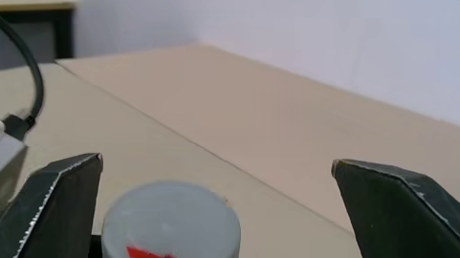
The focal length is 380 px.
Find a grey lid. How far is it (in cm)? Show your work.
Position in the image: (172, 221)
Endpoints: (101, 240), (239, 240)
Size in the image = 239 − 101 = 138 px
Actual size ≈ 4.8 cm
Distance = focal length × actual size / size in the image = 380 × 4.8 / 138 = 13.2 cm
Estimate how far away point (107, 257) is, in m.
0.13
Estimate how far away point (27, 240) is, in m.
0.06
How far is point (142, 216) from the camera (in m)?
0.14
